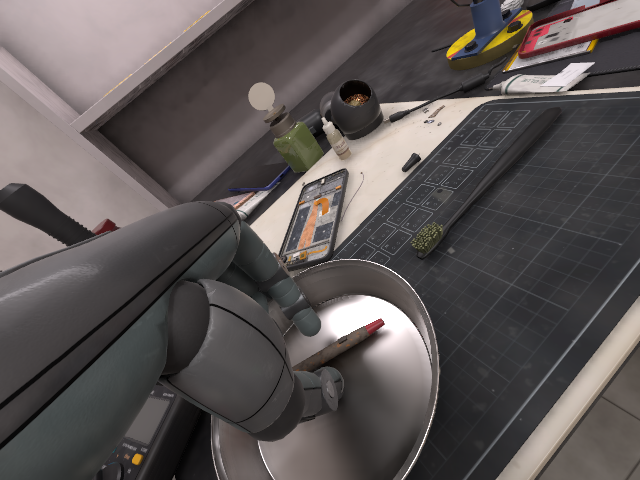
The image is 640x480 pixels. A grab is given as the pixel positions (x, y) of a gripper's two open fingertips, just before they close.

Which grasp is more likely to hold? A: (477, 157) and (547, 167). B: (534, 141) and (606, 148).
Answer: A

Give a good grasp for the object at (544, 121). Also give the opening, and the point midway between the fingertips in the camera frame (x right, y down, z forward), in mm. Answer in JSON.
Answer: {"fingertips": [[472, 179], [505, 189]], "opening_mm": 31, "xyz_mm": [137, -46, 240]}

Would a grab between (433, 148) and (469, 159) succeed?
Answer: No

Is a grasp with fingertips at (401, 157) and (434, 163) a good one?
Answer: Yes

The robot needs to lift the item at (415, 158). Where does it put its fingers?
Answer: [[398, 159], [427, 169]]

